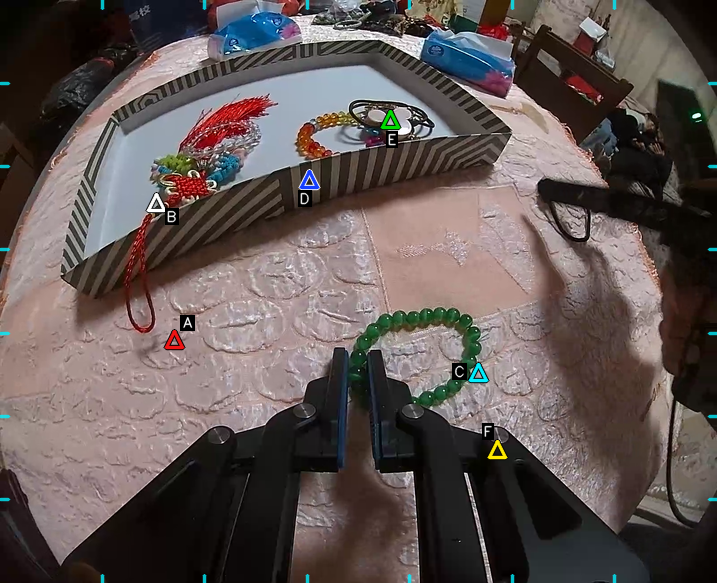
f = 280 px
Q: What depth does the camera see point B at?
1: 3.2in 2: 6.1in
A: 2
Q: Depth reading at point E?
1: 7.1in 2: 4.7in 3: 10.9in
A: 1
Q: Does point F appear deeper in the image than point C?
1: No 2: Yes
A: 1
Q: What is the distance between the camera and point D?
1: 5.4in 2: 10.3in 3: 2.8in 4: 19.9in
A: 1
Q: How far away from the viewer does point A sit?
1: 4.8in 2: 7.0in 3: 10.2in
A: 1
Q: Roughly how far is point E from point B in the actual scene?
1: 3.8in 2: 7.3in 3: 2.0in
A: 2
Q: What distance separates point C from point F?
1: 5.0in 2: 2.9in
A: 2
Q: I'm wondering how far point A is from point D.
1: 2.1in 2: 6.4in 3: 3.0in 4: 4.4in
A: 4
